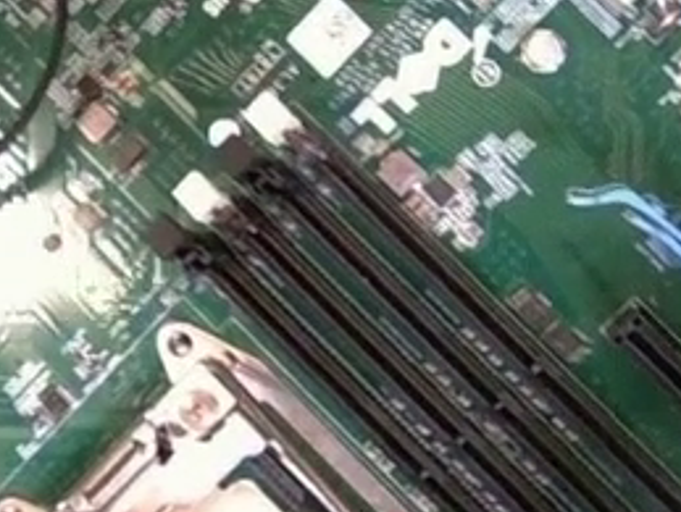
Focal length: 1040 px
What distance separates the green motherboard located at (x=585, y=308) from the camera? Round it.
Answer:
20 centimeters
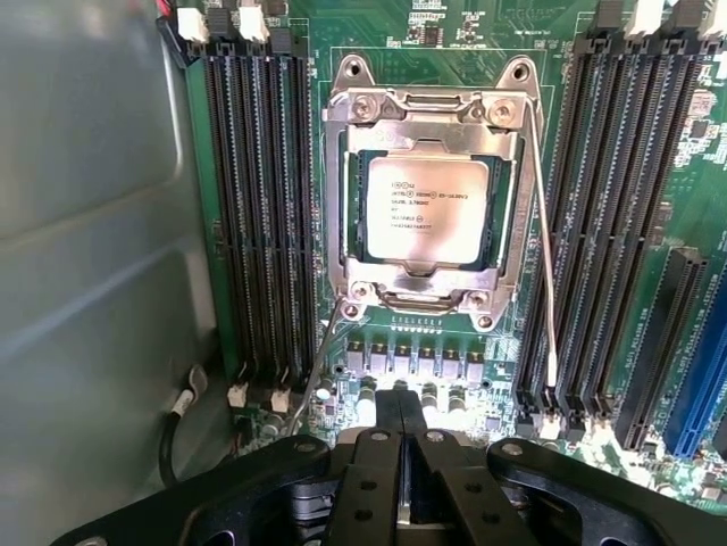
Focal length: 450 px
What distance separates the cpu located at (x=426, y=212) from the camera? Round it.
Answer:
16 centimeters
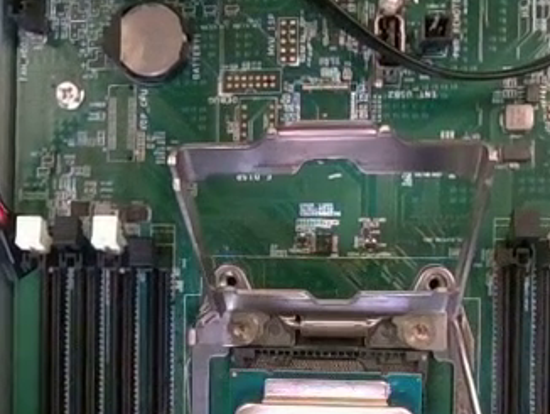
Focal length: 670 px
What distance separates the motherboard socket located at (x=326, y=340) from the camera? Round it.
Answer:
17 centimeters
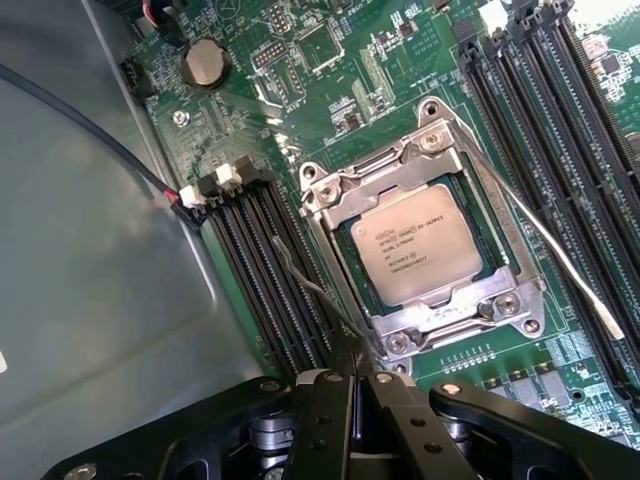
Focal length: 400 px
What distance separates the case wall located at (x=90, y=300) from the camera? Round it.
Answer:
13 centimeters
